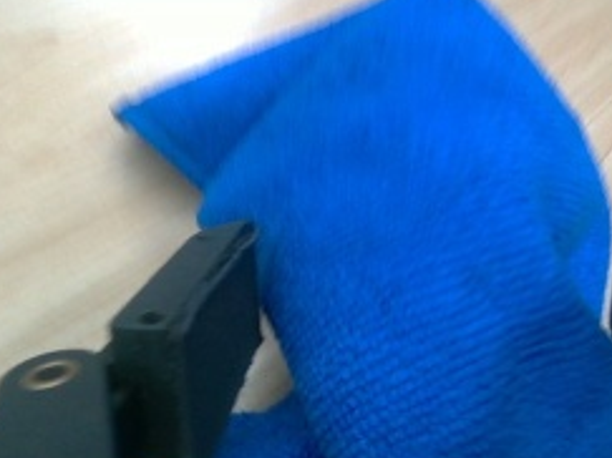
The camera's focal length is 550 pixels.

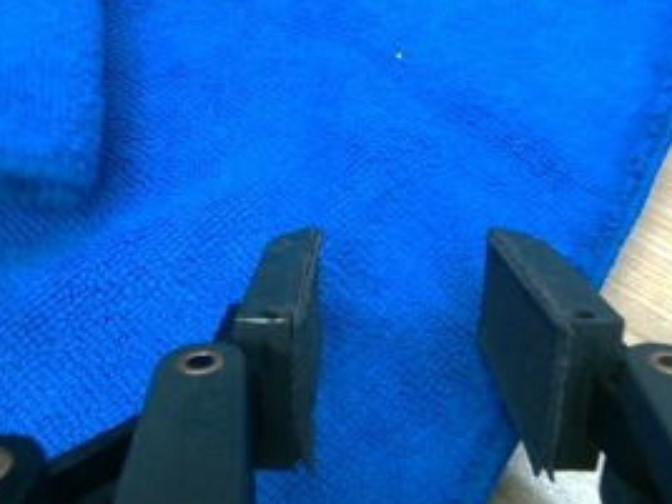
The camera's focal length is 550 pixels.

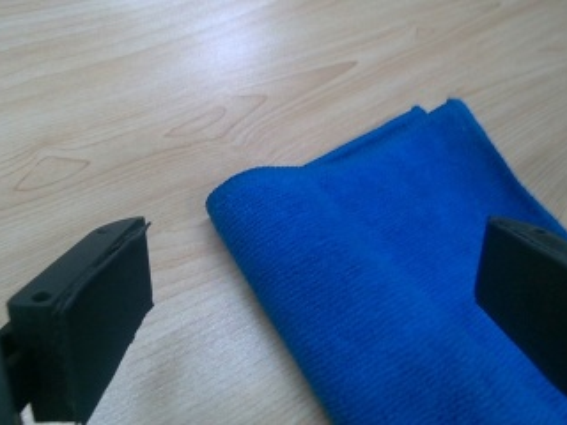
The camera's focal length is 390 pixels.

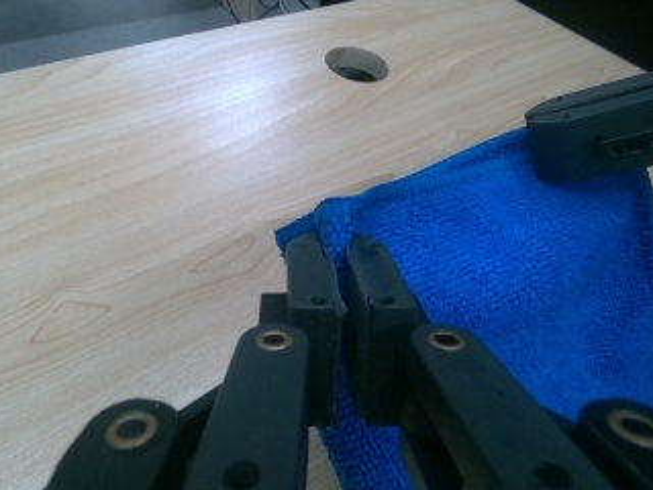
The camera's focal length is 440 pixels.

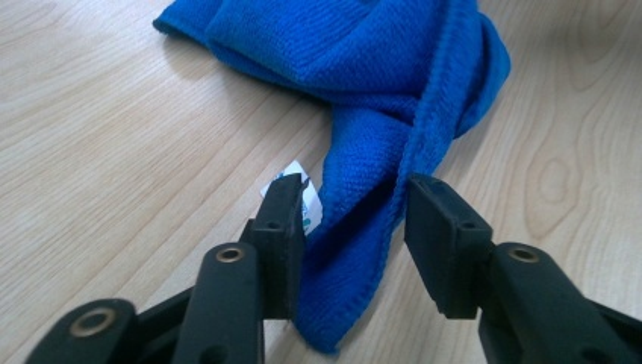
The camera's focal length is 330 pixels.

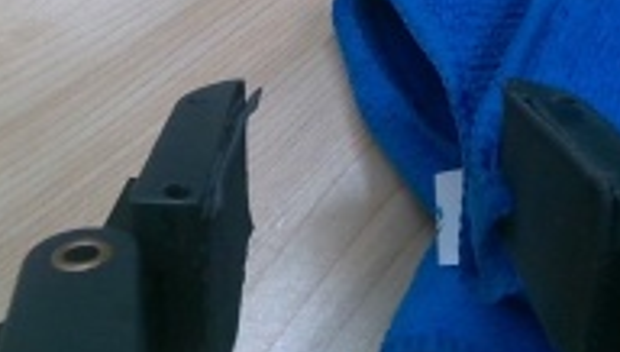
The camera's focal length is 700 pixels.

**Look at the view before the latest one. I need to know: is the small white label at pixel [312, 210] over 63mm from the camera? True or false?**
true

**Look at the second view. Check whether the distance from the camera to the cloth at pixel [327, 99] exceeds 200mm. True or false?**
false

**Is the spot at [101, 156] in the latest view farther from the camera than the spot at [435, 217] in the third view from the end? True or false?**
true

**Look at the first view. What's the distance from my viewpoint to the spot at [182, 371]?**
67mm

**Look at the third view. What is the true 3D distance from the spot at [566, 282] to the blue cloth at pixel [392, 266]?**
81mm

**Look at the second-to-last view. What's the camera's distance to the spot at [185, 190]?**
134mm

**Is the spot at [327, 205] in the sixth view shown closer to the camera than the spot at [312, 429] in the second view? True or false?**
false

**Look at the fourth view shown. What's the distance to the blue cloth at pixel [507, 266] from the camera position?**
138mm

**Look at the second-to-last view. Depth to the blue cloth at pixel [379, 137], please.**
110mm

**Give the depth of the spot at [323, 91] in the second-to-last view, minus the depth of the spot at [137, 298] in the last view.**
71mm

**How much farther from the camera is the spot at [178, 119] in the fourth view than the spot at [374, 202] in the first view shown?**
152mm

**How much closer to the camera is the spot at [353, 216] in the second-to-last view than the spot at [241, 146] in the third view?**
94mm

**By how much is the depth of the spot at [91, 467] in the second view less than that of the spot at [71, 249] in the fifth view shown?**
56mm

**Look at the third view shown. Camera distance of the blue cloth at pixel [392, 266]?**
154mm

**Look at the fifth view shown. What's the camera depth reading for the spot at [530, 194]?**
140mm

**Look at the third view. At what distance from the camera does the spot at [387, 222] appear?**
182mm

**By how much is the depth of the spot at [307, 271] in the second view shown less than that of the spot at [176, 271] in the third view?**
71mm

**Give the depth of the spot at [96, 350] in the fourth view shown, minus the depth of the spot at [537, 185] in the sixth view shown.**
78mm

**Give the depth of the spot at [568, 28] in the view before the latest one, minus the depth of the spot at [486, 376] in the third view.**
75mm

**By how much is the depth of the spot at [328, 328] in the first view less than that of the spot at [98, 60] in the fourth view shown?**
182mm

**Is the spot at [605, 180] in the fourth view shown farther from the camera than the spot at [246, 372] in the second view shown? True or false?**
true

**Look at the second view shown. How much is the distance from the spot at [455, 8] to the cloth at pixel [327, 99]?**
50mm

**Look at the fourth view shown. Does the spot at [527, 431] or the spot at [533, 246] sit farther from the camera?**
the spot at [533, 246]

